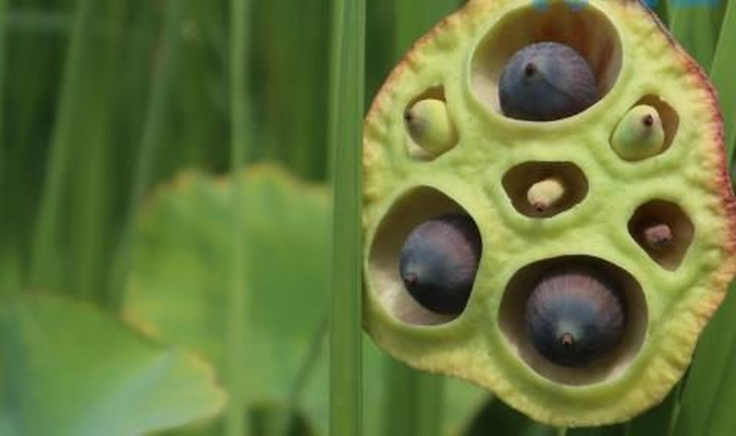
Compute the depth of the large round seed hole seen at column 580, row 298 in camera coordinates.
Roughly 25.9 centimetres from the viewpoint.

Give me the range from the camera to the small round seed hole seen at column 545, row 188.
Roughly 26.3 centimetres.

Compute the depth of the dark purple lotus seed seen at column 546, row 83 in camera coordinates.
The dark purple lotus seed seen at column 546, row 83 sits about 26.3 centimetres away.

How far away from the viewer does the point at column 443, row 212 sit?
27.8 centimetres from the camera.

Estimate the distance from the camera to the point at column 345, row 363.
Depth: 27.9 centimetres.

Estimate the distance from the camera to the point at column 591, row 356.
26.2 centimetres from the camera.

